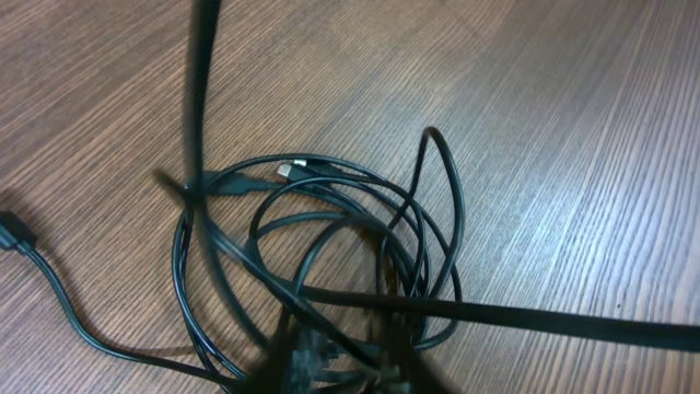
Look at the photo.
Pick the farther one: the point at (552, 177) or the point at (147, 154).
The point at (552, 177), I'd say.
Does the point at (462, 234) lie beyond 10 centimeters of the camera? Answer yes or no.
Yes.
Next, the distance between the point at (475, 158) and the point at (567, 19). Answer in centimetres.
Looks like 18.9 centimeters.
Could you check if the point at (567, 19) is closer to the camera than 80 centimeters? Answer yes or no.
Yes.
Compare the depth of the point at (340, 254) and the point at (475, 158). Which is farther?
The farther one is the point at (475, 158).
What's the as-the-crow-flies distance from the point at (462, 234) to the point at (323, 116) (centimetres)?
I get 11.3 centimeters.
